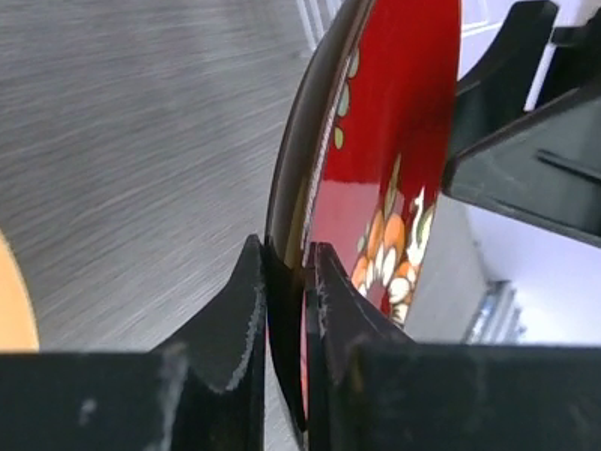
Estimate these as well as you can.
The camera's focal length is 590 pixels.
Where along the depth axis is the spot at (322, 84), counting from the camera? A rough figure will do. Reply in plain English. The estimated depth of the spot at (322, 84) from the camera is 118 mm.
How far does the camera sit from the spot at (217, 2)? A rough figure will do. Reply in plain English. From the viewpoint of this photo, the spot at (217, 2) is 355 mm away.
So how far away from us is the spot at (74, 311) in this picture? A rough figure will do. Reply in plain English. The spot at (74, 311) is at a depth of 251 mm.
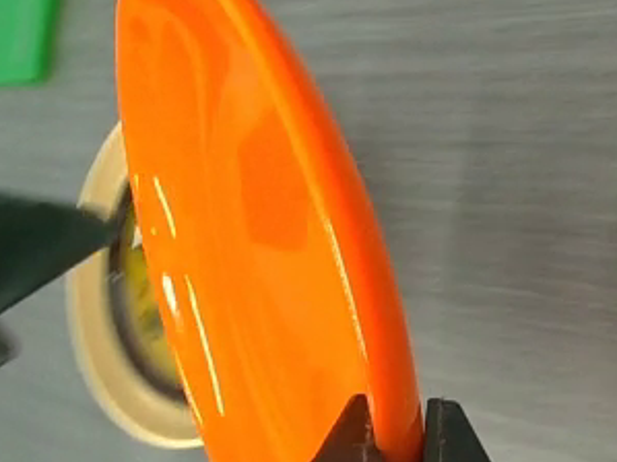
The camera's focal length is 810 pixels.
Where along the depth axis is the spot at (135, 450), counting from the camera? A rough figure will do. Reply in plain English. The estimated depth of the spot at (135, 450) from the camera is 483 mm.
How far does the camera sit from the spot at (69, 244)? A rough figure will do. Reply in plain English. From the viewpoint of this photo, the spot at (69, 244) is 315 mm away.
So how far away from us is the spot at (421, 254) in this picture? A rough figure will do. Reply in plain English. The spot at (421, 254) is at a depth of 366 mm.
